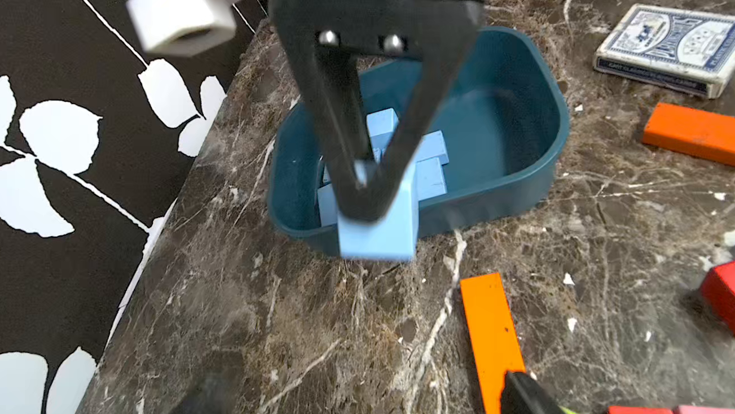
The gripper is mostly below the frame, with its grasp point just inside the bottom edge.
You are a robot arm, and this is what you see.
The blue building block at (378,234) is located 55 millimetres from the end effector's fingertips.
